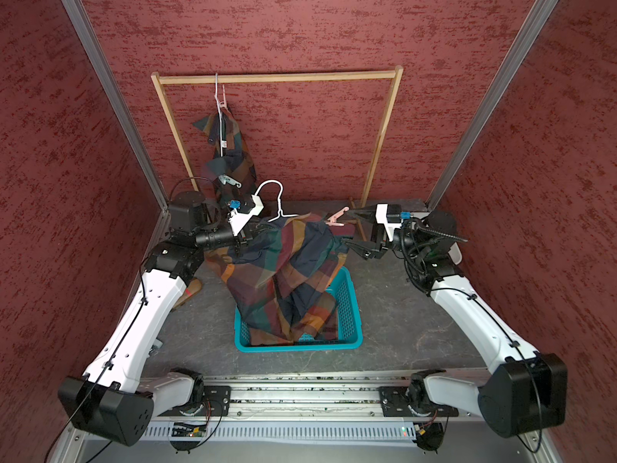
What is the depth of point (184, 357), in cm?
82.8
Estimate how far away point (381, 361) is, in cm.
82.5
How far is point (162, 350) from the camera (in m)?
0.844
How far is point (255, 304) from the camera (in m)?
0.708
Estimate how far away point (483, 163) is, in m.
0.952
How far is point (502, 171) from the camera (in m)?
0.870
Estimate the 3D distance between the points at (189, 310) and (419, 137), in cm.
100.9
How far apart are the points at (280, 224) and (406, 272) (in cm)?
29.6
